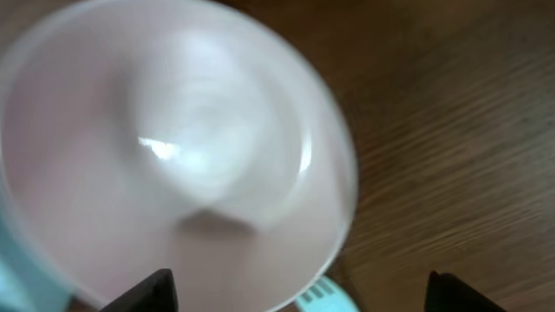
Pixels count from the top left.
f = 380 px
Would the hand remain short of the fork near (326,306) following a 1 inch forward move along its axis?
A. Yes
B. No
A
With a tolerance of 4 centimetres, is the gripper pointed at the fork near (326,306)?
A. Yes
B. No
B
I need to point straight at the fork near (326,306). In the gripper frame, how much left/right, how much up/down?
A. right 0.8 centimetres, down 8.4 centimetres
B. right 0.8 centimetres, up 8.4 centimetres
A
